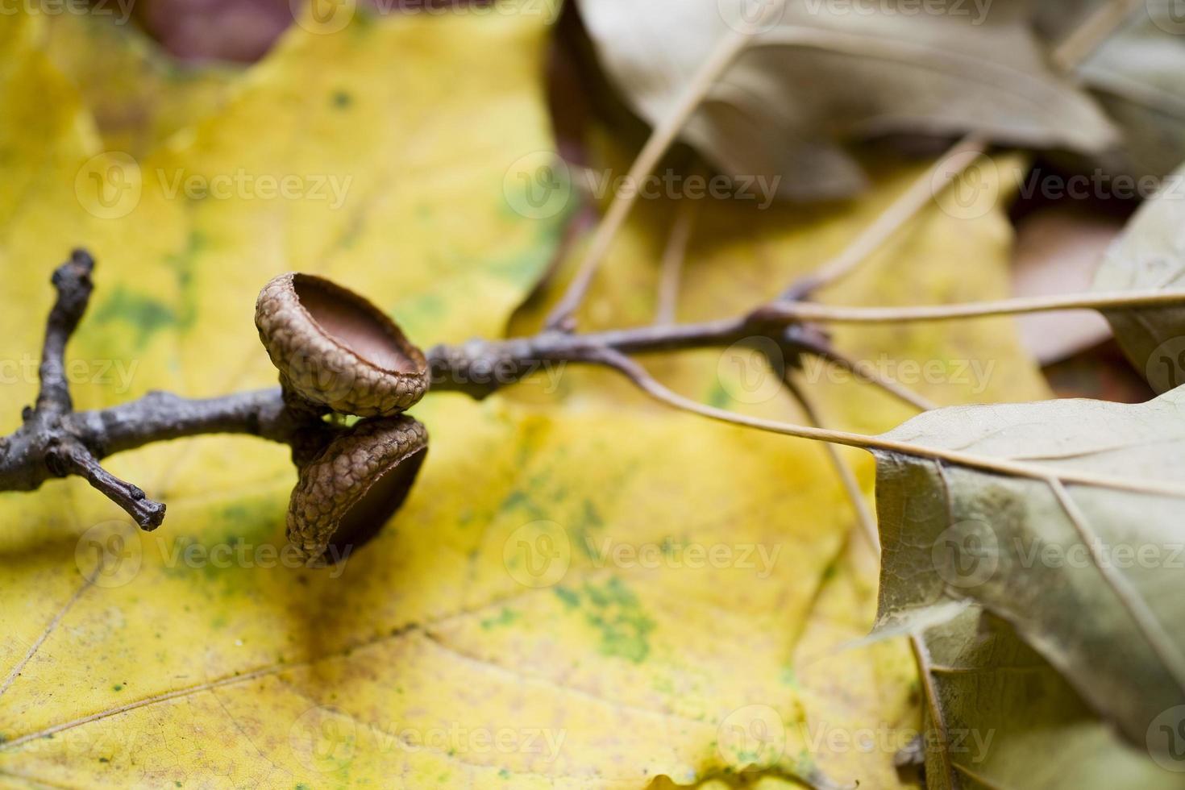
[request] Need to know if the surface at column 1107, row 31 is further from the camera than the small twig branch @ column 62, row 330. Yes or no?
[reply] yes
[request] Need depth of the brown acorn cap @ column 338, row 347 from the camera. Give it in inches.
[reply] 3.4 inches
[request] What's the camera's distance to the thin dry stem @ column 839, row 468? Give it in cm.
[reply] 11.2 centimeters
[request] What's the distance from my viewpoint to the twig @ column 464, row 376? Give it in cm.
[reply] 10.3 centimeters
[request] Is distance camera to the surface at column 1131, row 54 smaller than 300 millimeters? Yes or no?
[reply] yes
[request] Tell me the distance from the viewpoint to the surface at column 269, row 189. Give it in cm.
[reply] 11.6 centimeters
